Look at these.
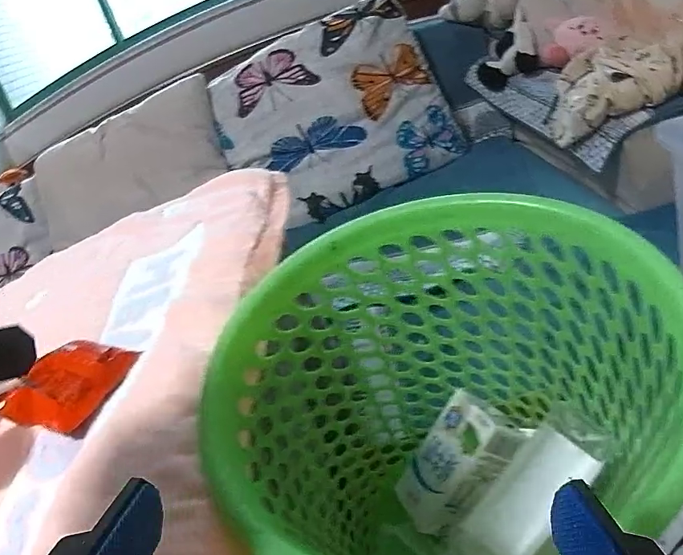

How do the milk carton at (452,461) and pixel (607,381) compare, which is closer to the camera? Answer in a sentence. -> Of the milk carton at (452,461) and pixel (607,381), the lower depth value goes to pixel (607,381).
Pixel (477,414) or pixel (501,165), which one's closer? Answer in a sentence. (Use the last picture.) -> Between pixel (501,165) and pixel (477,414), the lens is nearest to pixel (477,414).
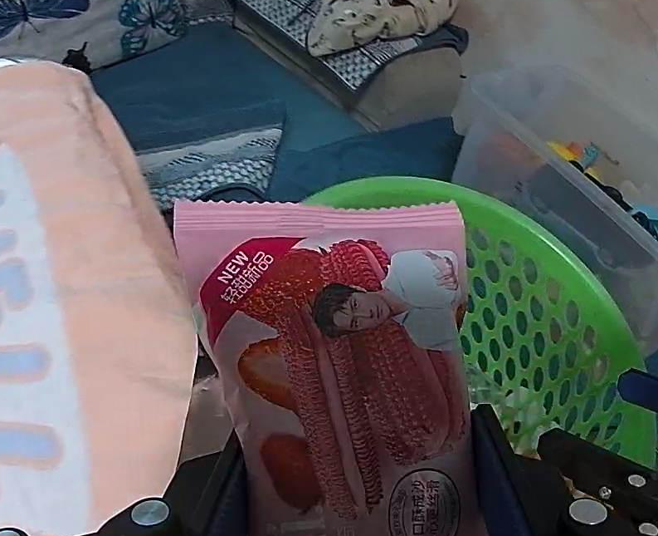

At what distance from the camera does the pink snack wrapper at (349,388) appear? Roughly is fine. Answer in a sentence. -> From the viewpoint of this photo, the pink snack wrapper at (349,388) is 10 cm away.
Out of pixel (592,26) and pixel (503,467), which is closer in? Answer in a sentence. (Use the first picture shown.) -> Comparing how far pixel (592,26) and pixel (503,467) are from the camera, the nearer is pixel (503,467).
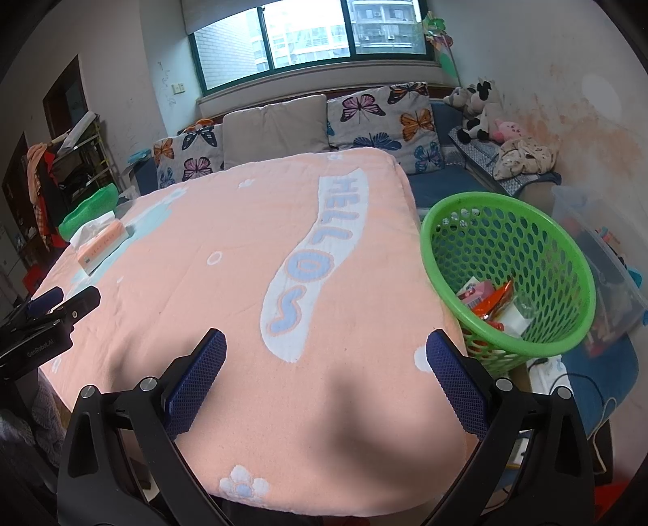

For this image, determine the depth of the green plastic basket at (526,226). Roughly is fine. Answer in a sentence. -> The camera sees the green plastic basket at (526,226) at a depth of 31 cm.
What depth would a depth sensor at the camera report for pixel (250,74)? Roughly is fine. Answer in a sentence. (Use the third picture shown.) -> The z-distance from the camera to pixel (250,74) is 165 cm.
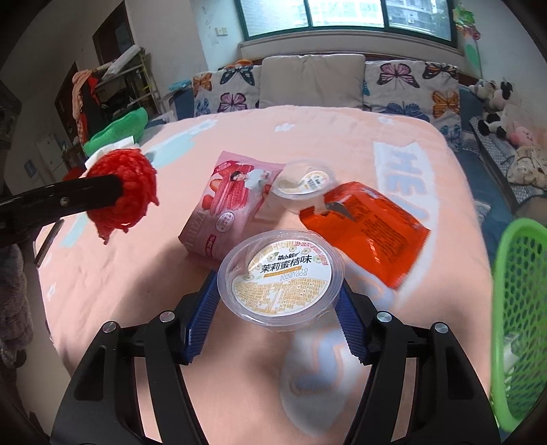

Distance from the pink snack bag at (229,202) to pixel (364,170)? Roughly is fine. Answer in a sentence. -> distance from pixel (364,170) to the pink snack bag at (229,202) is roughly 18 cm
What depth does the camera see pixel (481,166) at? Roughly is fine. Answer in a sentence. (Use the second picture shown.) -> Looking through the camera, pixel (481,166) is about 66 cm away.
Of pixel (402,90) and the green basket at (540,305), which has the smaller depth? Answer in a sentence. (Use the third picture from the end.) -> In the comparison between pixel (402,90) and the green basket at (540,305), the closer to the camera is the green basket at (540,305).
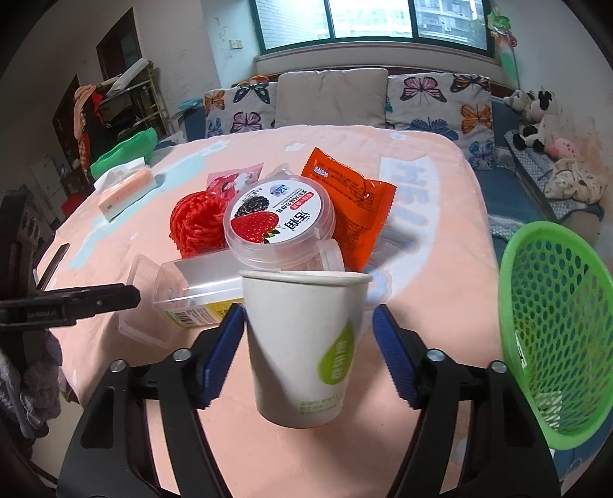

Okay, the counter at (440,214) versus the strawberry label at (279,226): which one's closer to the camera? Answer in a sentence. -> From the camera's viewpoint, the closer of the counter at (440,214) and the strawberry label at (279,226) is the strawberry label.
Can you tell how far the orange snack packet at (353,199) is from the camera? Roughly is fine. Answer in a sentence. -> The orange snack packet at (353,199) lies at roughly 19 cm from the camera.
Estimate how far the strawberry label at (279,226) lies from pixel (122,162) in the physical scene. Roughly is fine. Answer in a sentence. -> The strawberry label at (279,226) lies at a distance from pixel (122,162) of about 65 cm.
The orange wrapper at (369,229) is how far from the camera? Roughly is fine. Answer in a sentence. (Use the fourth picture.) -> The depth of the orange wrapper at (369,229) is 17 cm.
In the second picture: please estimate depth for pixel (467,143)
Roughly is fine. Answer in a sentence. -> Pixel (467,143) appears at a camera distance of 66 cm.
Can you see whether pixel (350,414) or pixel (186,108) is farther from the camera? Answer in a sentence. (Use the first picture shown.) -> When pixel (350,414) and pixel (186,108) are compared by camera distance, the farther is pixel (186,108).
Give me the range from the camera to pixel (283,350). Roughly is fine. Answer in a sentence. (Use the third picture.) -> The distance between the lens and pixel (283,350) is 21 cm.
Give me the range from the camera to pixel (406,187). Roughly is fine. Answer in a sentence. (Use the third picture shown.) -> The camera sees pixel (406,187) at a depth of 42 cm.
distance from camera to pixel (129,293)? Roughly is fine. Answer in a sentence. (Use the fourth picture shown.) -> Pixel (129,293) has a depth from the camera of 18 cm.
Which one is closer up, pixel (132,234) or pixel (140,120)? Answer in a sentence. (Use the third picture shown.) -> For pixel (132,234) versus pixel (140,120), closer to the camera is pixel (132,234).
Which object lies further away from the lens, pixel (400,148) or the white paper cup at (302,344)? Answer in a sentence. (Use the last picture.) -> Out of pixel (400,148) and the white paper cup at (302,344), the one further from the camera is pixel (400,148).
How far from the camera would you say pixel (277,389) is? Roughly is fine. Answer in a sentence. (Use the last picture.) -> Pixel (277,389) is at a depth of 10 cm.
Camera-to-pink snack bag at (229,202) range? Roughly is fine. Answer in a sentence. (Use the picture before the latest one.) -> The camera sees the pink snack bag at (229,202) at a depth of 19 cm.
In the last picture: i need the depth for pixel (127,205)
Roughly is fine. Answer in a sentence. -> The camera sees pixel (127,205) at a depth of 42 cm.
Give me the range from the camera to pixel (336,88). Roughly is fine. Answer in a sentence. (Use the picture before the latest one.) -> Relative to the camera, pixel (336,88) sits at a depth of 87 cm.
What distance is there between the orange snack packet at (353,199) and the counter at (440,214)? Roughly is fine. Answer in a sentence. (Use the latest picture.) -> A straight line from the orange snack packet at (353,199) to the counter at (440,214) would be 13 cm long.
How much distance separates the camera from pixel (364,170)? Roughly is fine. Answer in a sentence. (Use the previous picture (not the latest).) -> The distance between the lens and pixel (364,170) is 26 cm.
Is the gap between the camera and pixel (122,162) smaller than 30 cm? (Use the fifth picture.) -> No
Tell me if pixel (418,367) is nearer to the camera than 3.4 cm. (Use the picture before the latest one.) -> No
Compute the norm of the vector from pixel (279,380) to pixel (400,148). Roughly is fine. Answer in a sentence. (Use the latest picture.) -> Taking depth into account, pixel (279,380) and pixel (400,148) are 42 cm apart.
